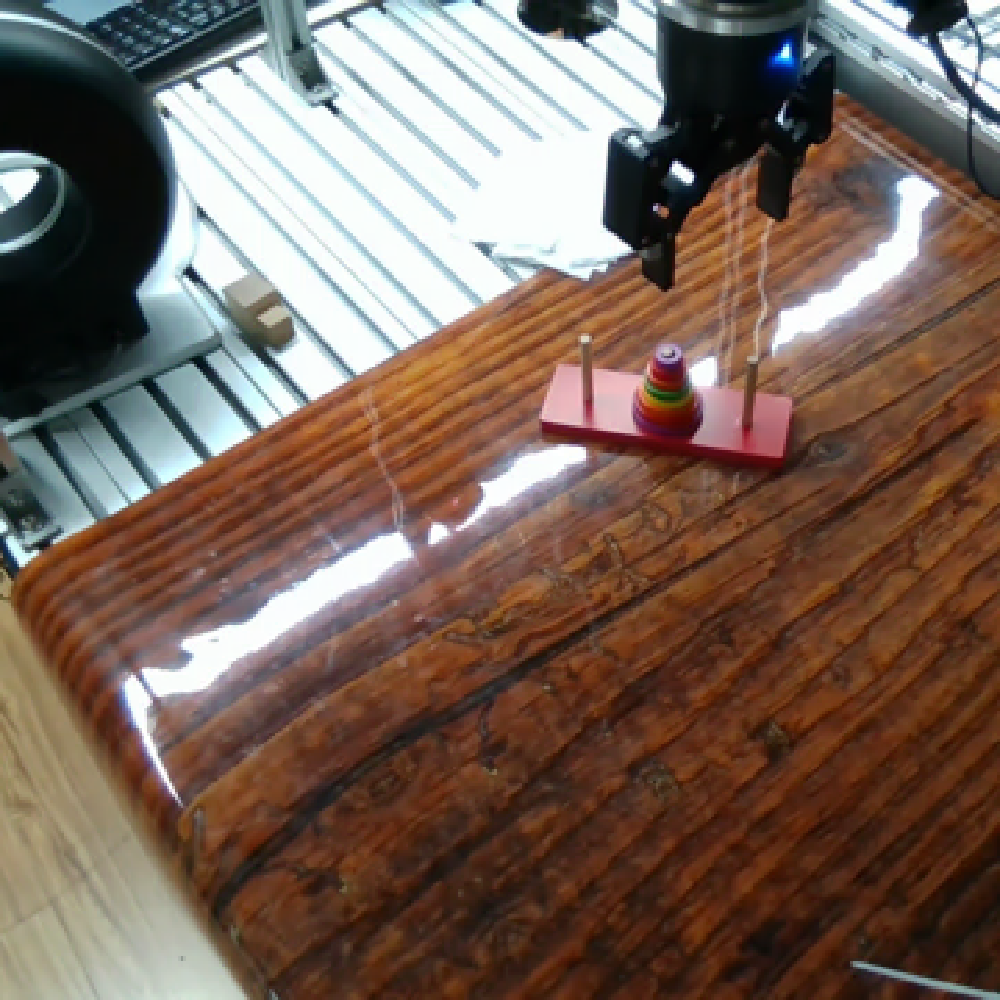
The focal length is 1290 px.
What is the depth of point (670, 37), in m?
0.62
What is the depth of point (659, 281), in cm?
71.9
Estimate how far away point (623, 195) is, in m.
0.66
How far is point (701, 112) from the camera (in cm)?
64.4
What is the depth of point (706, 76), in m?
0.62
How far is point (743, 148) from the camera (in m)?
0.69
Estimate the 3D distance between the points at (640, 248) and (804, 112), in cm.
12.9
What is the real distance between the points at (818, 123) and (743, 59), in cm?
11.8
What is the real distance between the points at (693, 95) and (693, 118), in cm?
1.5
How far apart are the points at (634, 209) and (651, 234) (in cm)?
3.1
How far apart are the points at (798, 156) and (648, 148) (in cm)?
12.5
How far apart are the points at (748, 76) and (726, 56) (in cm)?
1.5
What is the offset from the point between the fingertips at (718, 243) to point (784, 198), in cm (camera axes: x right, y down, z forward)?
3.9, -2.6, 0.0
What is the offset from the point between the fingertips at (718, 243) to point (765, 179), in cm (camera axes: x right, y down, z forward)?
2.8, -3.8, 0.5
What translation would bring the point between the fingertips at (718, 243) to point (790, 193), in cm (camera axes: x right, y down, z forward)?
4.2, -2.9, -0.1
